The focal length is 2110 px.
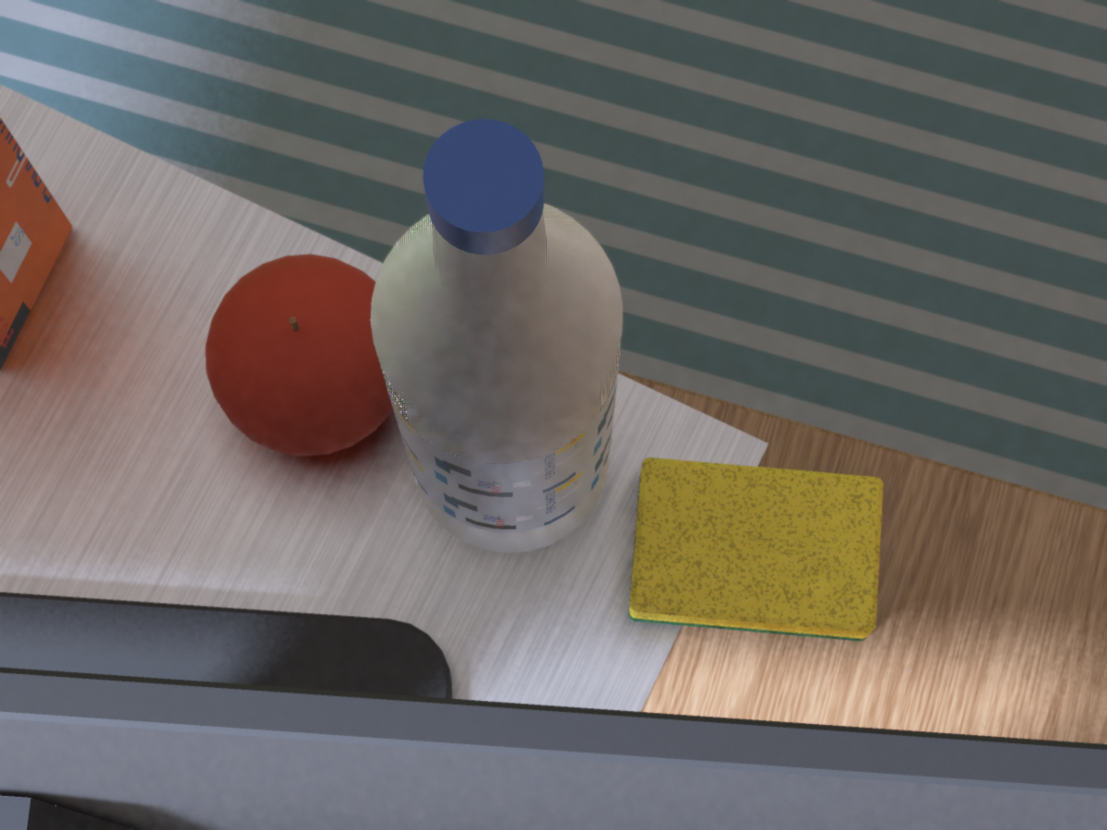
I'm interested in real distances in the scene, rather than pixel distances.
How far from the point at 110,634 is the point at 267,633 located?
59mm

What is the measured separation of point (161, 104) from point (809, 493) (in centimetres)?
116.9

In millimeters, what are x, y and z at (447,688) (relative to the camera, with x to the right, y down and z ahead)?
(-39, 102, 782)

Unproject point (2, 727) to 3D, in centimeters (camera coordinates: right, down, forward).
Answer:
(-9.0, 5.1, 34.3)

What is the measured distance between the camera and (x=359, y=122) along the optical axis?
1.823m

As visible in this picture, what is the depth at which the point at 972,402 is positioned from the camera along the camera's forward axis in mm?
1758

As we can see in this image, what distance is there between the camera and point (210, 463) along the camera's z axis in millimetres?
814

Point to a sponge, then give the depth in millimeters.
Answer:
[756,549], 779 millimeters

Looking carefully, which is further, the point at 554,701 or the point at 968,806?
the point at 554,701

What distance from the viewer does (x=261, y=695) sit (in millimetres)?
329

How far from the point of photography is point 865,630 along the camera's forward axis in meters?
0.773

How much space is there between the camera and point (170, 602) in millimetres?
800

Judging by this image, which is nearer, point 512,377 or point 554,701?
point 512,377

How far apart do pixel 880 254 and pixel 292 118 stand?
1.702 feet

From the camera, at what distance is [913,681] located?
79.3 cm

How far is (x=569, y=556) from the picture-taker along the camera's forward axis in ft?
2.638

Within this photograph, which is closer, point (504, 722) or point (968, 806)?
point (504, 722)

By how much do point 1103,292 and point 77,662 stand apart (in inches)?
47.36
